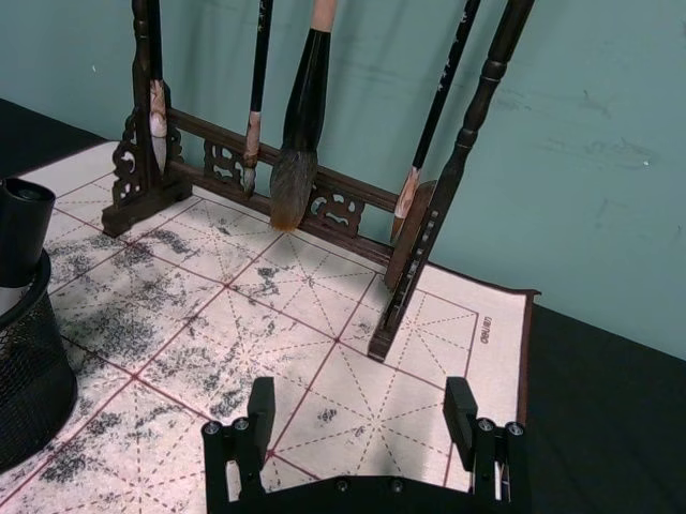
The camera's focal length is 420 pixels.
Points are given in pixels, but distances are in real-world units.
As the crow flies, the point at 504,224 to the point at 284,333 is 22.3 centimeters.
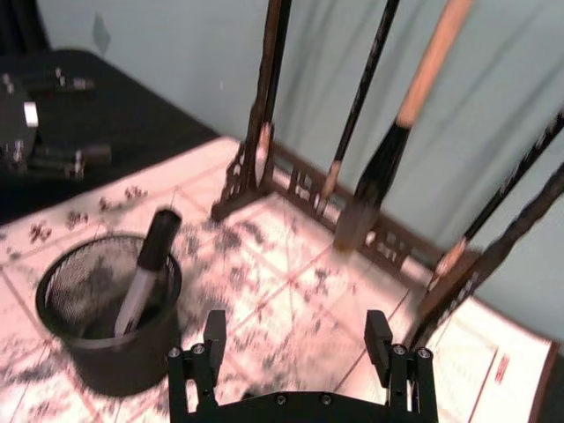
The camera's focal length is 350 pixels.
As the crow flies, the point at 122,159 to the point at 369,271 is 37.7 centimeters.
